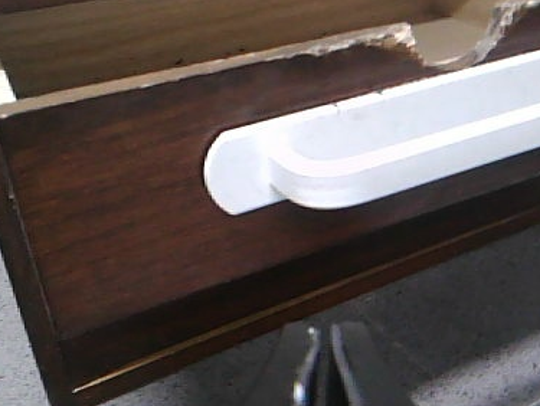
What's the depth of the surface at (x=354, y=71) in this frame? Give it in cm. 24.9
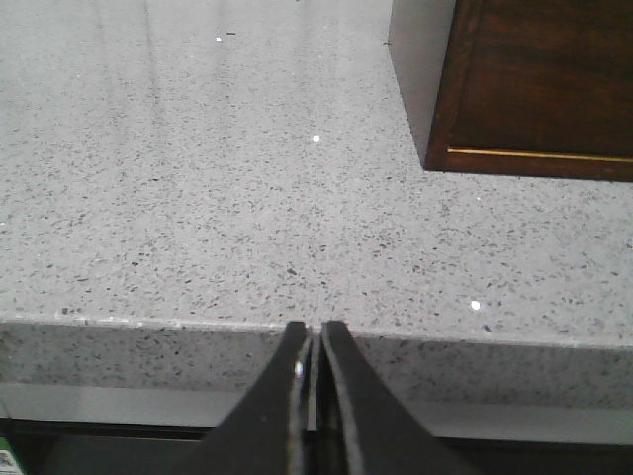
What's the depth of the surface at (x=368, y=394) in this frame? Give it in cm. 8.1
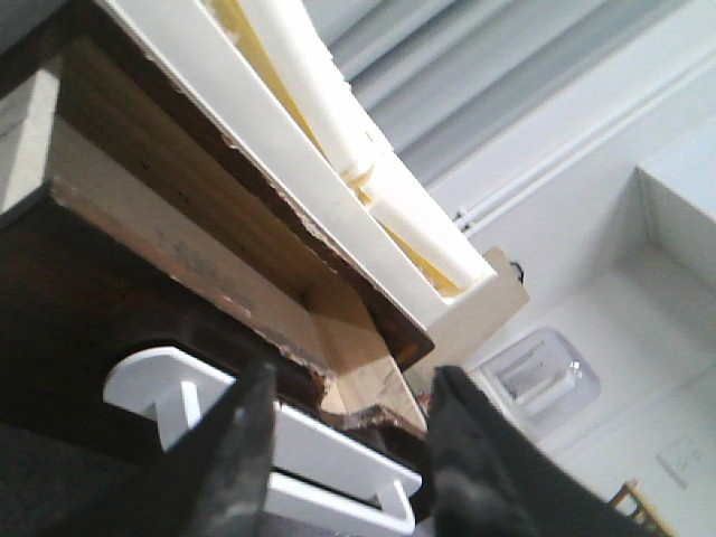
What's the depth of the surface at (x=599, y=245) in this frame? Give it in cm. 159.7
